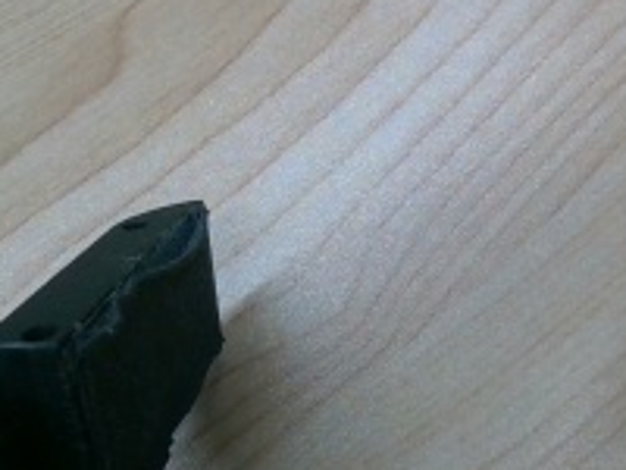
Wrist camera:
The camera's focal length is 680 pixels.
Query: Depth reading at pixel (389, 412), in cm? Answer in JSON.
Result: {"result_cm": 9.5}
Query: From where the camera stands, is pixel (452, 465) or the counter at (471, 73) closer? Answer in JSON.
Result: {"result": "pixel (452, 465)"}
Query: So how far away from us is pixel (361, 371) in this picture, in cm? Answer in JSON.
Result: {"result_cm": 9.8}
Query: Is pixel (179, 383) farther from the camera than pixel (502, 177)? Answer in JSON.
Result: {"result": false}
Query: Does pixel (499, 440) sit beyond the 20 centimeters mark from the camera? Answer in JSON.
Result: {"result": false}
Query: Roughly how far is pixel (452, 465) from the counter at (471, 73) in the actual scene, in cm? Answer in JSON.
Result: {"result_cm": 6.8}
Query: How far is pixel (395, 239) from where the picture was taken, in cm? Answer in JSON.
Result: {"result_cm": 10.7}
